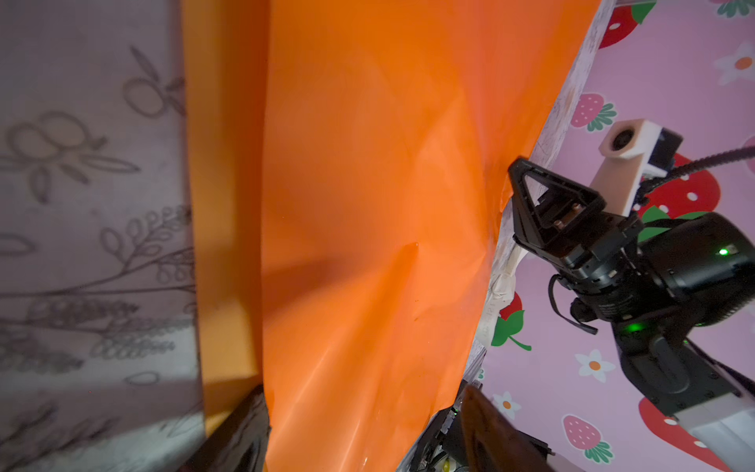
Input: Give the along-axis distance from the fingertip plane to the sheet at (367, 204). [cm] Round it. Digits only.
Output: 3
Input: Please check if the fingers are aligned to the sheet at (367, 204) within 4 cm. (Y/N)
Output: N.
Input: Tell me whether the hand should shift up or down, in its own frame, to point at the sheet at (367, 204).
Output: up
